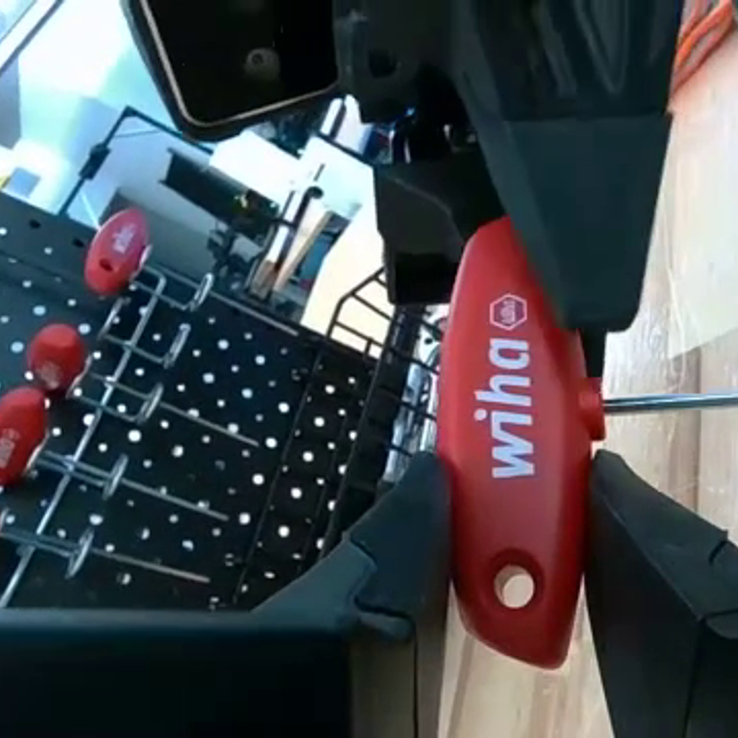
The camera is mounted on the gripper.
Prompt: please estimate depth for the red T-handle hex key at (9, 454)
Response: Roughly 0.333 m.

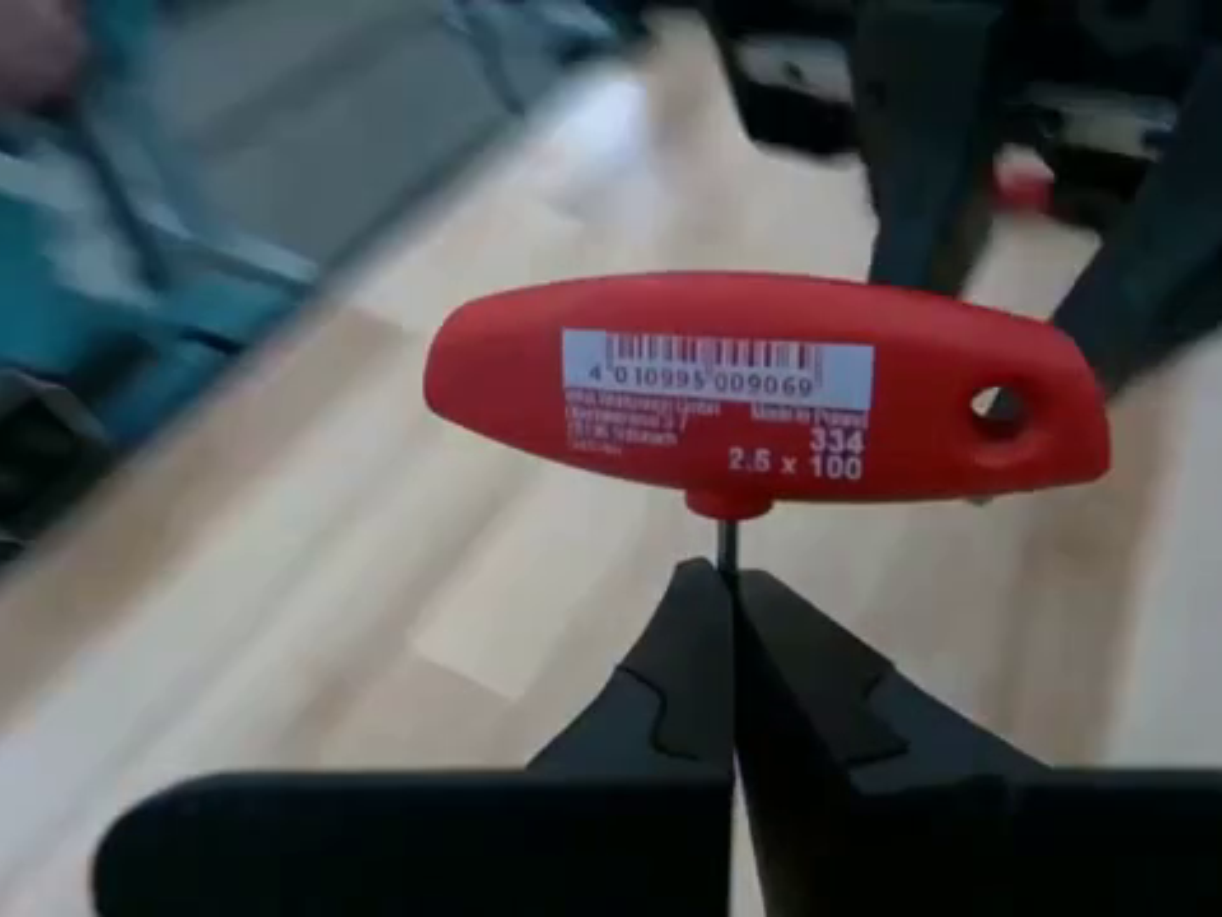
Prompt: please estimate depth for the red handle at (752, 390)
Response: Roughly 0.087 m.

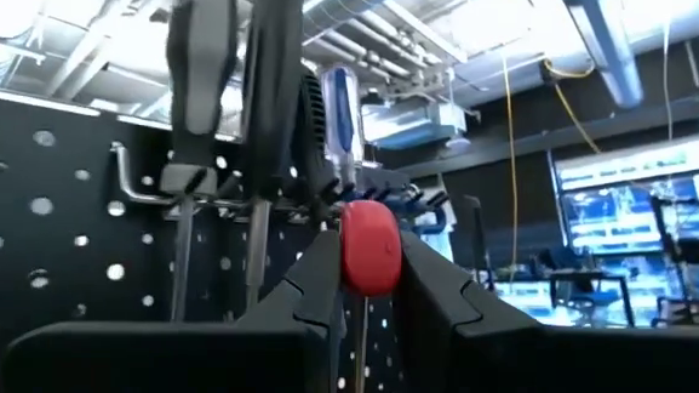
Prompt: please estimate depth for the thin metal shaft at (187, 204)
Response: Roughly 0.178 m.

